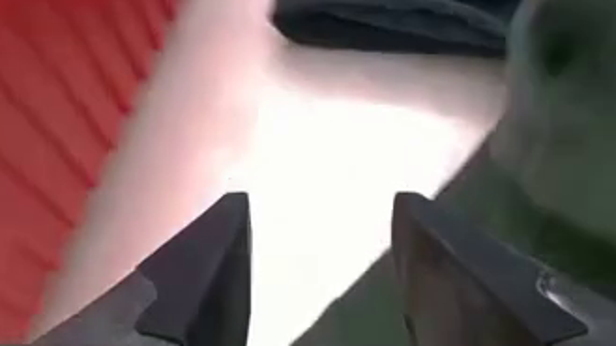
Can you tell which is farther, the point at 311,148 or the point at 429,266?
the point at 311,148

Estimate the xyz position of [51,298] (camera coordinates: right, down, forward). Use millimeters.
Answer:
(-172, 84, 402)

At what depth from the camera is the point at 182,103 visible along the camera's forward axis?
47.4 centimetres

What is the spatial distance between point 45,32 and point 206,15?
207 millimetres

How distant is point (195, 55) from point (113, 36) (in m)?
0.103

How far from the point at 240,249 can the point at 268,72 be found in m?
0.403

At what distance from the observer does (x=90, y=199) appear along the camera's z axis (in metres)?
0.438

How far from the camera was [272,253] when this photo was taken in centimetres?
40.9

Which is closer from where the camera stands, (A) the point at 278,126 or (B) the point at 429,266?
(B) the point at 429,266

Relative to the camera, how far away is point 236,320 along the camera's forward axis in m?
0.089

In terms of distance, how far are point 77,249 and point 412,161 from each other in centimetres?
24.3

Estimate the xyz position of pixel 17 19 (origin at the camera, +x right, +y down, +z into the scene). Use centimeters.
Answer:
(-15.2, -8.0, 30.0)

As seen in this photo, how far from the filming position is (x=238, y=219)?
0.306 ft

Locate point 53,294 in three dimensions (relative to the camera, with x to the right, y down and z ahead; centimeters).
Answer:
(-17.2, 8.2, 40.3)

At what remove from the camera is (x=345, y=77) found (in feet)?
1.554

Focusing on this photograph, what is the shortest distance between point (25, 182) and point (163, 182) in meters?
0.114

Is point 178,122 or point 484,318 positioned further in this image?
point 178,122

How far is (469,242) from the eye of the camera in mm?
86

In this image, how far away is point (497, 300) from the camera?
0.230 feet

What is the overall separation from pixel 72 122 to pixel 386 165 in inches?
8.47

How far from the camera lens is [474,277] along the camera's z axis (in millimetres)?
75
